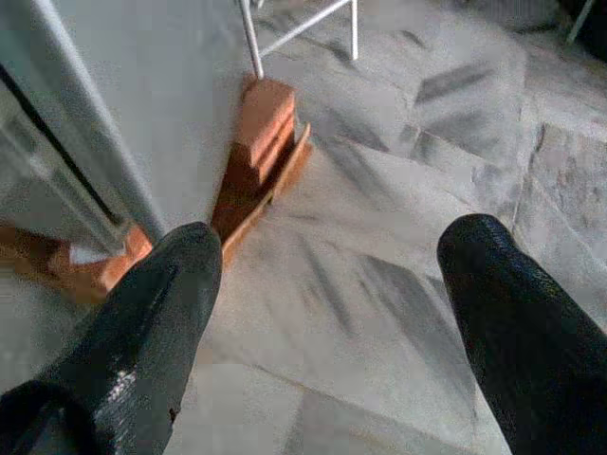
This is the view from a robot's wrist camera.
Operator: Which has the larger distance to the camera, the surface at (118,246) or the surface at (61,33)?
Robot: The surface at (118,246).
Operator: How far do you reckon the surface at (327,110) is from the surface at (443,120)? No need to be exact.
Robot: 338 millimeters.
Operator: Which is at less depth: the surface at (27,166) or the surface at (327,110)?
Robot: The surface at (27,166).
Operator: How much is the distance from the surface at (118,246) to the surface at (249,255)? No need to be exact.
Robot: 315 millimeters.
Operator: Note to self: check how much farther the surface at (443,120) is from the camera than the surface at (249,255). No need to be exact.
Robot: 246 millimeters.
